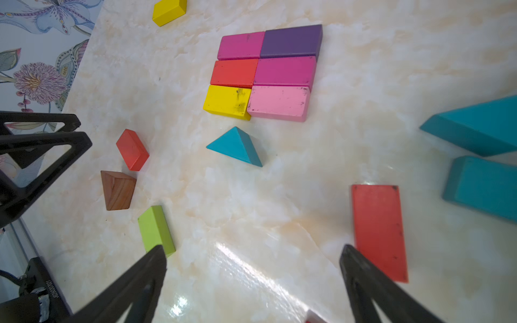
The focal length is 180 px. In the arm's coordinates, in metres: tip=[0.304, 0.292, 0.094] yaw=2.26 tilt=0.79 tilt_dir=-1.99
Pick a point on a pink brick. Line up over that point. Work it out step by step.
Pink brick: pixel (275, 102)
Spot straight below the gripper: (290, 233)
Error right in the image ~ -0.006 m
Error up in the image ~ 0.117 m
Image right, in the arm's axes = (cos(yaw), sin(yaw)) = (cos(2.26), sin(2.26)) = (-0.636, 0.772)
Image up, in the arm's axes = (-sin(yaw), cos(yaw)) = (-0.772, -0.636)
Move = error right * image right + error up * image up = -0.006 * (-0.636, 0.772) + 0.117 * (-0.772, -0.636) = (-0.087, -0.079) m
Goal = tip + move = (0.304, 0.292) + (-0.087, -0.079) = (0.217, 0.213) m
Distance to move = sqrt((-0.087)**2 + (-0.079)**2) = 0.118 m
Lined up already (within 0.02 m)? 0.118 >= 0.02, so no
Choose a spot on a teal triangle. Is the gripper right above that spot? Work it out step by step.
Teal triangle: pixel (234, 145)
Spot straight below the gripper: (290, 233)
Error right in the image ~ -0.044 m
Error up in the image ~ 0.077 m
Image right, in the arm's axes = (cos(yaw), sin(yaw)) = (cos(2.26), sin(2.26)) = (-0.636, 0.772)
Image up, in the arm's axes = (-sin(yaw), cos(yaw)) = (-0.772, -0.636)
Move = error right * image right + error up * image up = -0.044 * (-0.636, 0.772) + 0.077 * (-0.772, -0.636) = (-0.031, -0.083) m
Goal = tip + move = (0.304, 0.292) + (-0.031, -0.083) = (0.273, 0.209) m
Distance to move = sqrt((-0.031)**2 + (-0.083)**2) = 0.089 m
Lined up (within 0.02 m)? 0.089 >= 0.02, so no
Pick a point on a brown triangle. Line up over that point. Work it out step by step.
Brown triangle: pixel (119, 183)
Spot straight below the gripper: (290, 233)
Error right in the image ~ -0.231 m
Error up in the image ~ 0.048 m
Image right, in the arm's axes = (cos(yaw), sin(yaw)) = (cos(2.26), sin(2.26)) = (-0.636, 0.772)
Image up, in the arm's axes = (-sin(yaw), cos(yaw)) = (-0.772, -0.636)
Move = error right * image right + error up * image up = -0.231 * (-0.636, 0.772) + 0.048 * (-0.772, -0.636) = (0.110, -0.209) m
Goal = tip + move = (0.304, 0.292) + (0.110, -0.209) = (0.414, 0.083) m
Distance to move = sqrt(0.110**2 + (-0.209)**2) = 0.236 m
Lined up already (within 0.02 m)? 0.236 >= 0.02, so no
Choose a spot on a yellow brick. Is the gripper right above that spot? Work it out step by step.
Yellow brick: pixel (227, 99)
Spot straight below the gripper: (290, 233)
Error right in the image ~ -0.063 m
Error up in the image ~ 0.134 m
Image right, in the arm's axes = (cos(yaw), sin(yaw)) = (cos(2.26), sin(2.26)) = (-0.636, 0.772)
Image up, in the arm's axes = (-sin(yaw), cos(yaw)) = (-0.772, -0.636)
Move = error right * image right + error up * image up = -0.063 * (-0.636, 0.772) + 0.134 * (-0.772, -0.636) = (-0.063, -0.134) m
Goal = tip + move = (0.304, 0.292) + (-0.063, -0.134) = (0.241, 0.158) m
Distance to move = sqrt((-0.063)**2 + (-0.134)**2) = 0.148 m
Lined up (within 0.02 m)? 0.148 >= 0.02, so no
